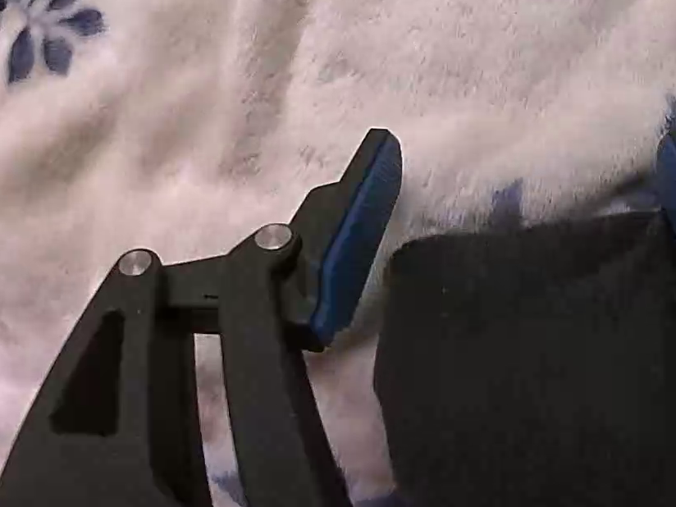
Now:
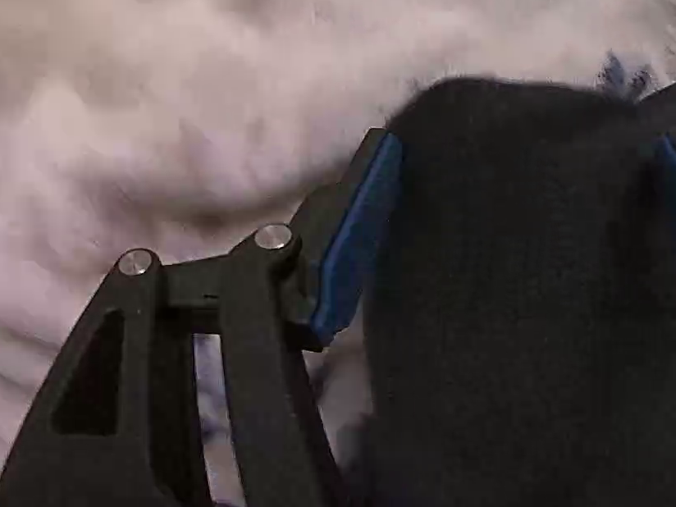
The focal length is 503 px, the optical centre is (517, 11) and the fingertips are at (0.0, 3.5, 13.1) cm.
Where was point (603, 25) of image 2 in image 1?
[655, 62]
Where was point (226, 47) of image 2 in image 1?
[226, 218]
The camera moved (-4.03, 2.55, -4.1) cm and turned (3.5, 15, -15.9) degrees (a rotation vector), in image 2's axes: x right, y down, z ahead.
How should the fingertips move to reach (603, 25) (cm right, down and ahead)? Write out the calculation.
Match in image 1: (655, 62)
Lens distortion: small
Without the rotation = (655, 62) rotated by (-3.5, -15, 15.9) degrees = (499, 108)
Shift in x = 499 − 603 = -104 px
Pixels from centre = 499 − 517 = -18 px
Depth = (focal length × move right − pixels from centre × move ahead) ÷ shift = (503 × (-4.03) − (-18) × (-4.1)) ÷ (-104) = (-2027.09 − 73.8) ÷ (-104) = -2100.89 ÷ (-104) = 20.2 cm
Right of the camera = (x − centre x) × depth ÷ focal length = (603 − 517) × 20.2 ÷ 503 = 3.5 cm
Down from the camera = (y − centre y) × depth ÷ focal length = (25 − 11) × 20.2 ÷ 503 = 0.6 cm
Offset = (right, down, depth) − fingertips = (3.5, 0.6, 20.2) − (0.0, 3.5, 13.1) = (3.5, -2.9, 7.1) cm
Would closing now pinch that exact spot? no
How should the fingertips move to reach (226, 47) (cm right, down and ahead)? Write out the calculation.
Match in image 1: (226, 218)
Lens distortion: too large to triangulate
Estimated depth ≈ 12.9 cm
Right of the camera ≈ -8.5 cm
Down from the camera ≈ 1.1 cm
Offset = (right, down, depth) − fingertips = (-8.5, 1.1, 12.9) − (0.0, 3.5, 13.1) = (-8.5, -2.4, -0.2) cm
Would closing now pinch that exact spot? no
